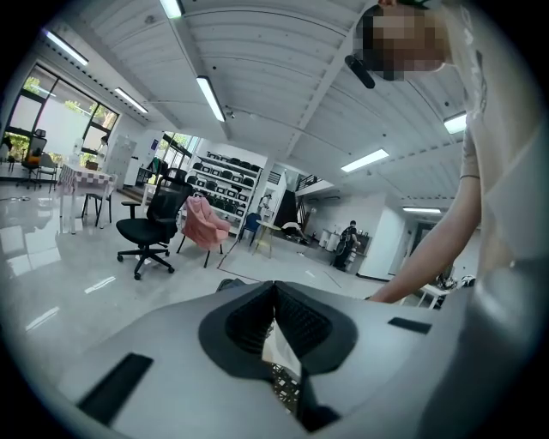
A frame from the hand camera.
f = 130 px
deeper of pixel x=327, y=239 and pixel x=244, y=230: Pixel x=327, y=239
pixel x=206, y=246 range from camera: 1.65 m
distance pixel x=177, y=261 to pixel x=192, y=232: 0.44 m
distant one of pixel x=177, y=261, pixel x=184, y=294: Pixel x=177, y=261
measured depth of pixel x=192, y=232: 1.62 m
pixel x=334, y=218 observed depth: 5.30 m
